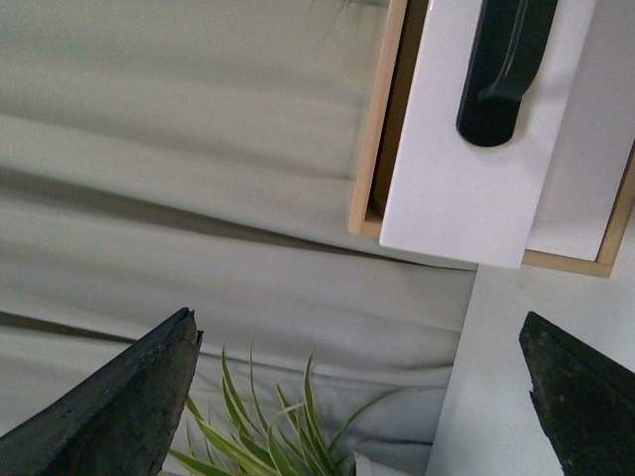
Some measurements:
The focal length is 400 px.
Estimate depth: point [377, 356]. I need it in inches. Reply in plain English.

The distance between the lens and point [377, 356] is 23.5 in.

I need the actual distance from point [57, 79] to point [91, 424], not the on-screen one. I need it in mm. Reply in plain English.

Point [91, 424] lies at a distance from point [57, 79] of about 629 mm.

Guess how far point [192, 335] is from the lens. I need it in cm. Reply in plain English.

The z-distance from the camera to point [192, 335] is 9.5 cm.

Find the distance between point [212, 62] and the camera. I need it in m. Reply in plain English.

Point [212, 62] lies at roughly 0.526 m from the camera.

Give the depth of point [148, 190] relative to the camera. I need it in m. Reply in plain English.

From the viewpoint of this photo, point [148, 190] is 0.549 m away.

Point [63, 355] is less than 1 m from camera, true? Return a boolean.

True

